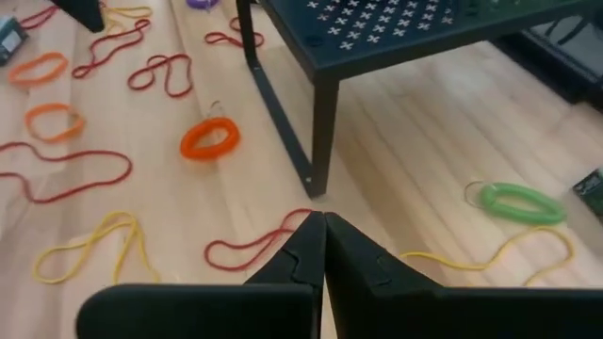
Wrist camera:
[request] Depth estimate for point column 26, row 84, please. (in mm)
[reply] Around 360 millimeters.
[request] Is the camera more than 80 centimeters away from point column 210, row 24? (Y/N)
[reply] N.
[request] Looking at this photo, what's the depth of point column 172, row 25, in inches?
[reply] Around 16.7 inches.
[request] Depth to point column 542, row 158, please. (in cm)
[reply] Around 28.4 centimeters.
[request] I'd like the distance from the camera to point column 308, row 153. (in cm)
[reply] Around 29.3 centimeters.
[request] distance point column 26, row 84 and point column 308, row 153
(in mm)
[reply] Around 351 millimeters.
